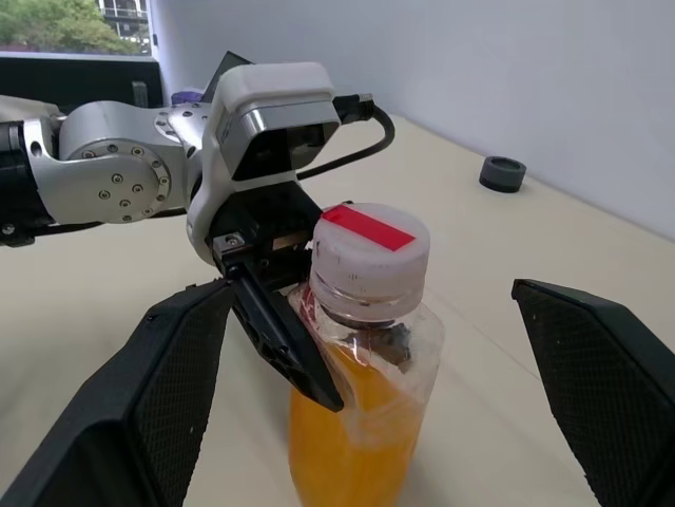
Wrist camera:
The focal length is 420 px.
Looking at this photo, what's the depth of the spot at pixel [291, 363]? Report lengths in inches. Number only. 6.2
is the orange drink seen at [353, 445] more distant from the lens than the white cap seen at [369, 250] Yep
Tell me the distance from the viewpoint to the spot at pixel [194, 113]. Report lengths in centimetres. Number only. 26.0
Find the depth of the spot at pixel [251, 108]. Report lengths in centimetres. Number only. 16.1
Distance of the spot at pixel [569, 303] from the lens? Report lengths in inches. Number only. 3.2
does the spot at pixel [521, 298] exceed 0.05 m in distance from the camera Yep
